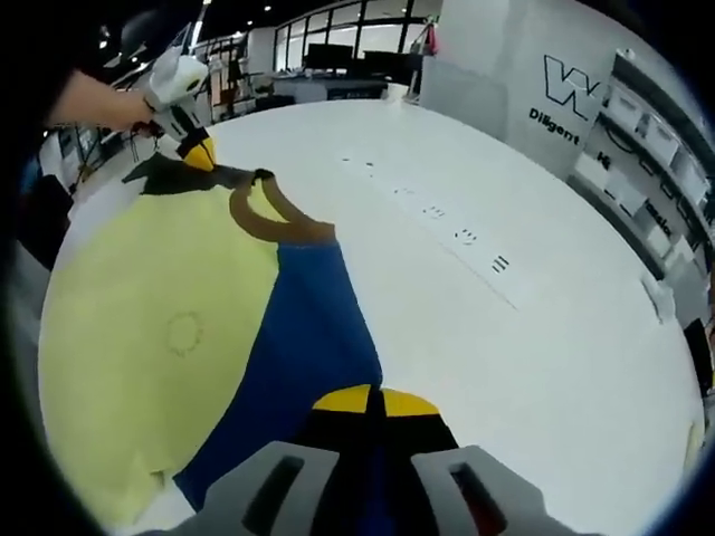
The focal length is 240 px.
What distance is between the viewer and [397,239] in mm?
199

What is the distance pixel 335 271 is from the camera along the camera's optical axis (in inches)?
6.39

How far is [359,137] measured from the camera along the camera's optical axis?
1.171 feet

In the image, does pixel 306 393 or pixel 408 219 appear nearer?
pixel 306 393

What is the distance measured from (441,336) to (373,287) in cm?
5.7

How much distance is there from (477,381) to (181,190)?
0.37 m

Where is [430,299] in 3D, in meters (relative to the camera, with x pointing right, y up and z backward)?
(0.042, -0.014, -0.164)

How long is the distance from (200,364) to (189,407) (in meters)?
0.03

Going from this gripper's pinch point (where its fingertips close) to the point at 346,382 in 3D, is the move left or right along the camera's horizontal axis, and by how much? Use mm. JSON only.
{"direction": "left", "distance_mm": 24}

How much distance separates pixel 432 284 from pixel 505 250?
10.5 cm

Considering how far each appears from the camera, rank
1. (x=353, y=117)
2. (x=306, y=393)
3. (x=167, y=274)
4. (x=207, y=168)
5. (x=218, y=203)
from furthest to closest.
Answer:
1. (x=353, y=117)
2. (x=207, y=168)
3. (x=218, y=203)
4. (x=167, y=274)
5. (x=306, y=393)

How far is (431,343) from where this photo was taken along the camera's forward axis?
14.4 cm

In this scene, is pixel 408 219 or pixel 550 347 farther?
pixel 408 219

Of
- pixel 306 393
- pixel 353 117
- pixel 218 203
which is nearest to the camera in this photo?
pixel 306 393

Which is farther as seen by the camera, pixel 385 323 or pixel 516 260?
pixel 516 260

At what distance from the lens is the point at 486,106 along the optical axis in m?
0.76

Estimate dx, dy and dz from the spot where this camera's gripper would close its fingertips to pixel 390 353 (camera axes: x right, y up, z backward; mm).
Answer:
(0, 11, -9)

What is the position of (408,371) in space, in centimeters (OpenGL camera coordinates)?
(2.2, -5.4, -13.1)

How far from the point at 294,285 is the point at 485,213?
0.23 m

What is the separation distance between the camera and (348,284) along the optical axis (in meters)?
0.16

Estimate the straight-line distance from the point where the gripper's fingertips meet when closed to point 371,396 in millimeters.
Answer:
33

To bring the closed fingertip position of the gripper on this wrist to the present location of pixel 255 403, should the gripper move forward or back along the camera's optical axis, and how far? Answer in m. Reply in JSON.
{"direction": "back", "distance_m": 0.025}

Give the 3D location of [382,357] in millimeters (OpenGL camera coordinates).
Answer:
(7, -46, -134)

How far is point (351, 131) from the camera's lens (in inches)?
15.03

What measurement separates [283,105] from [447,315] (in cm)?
260.7

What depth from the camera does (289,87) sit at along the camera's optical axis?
1711 millimetres

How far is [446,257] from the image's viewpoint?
7.64 inches
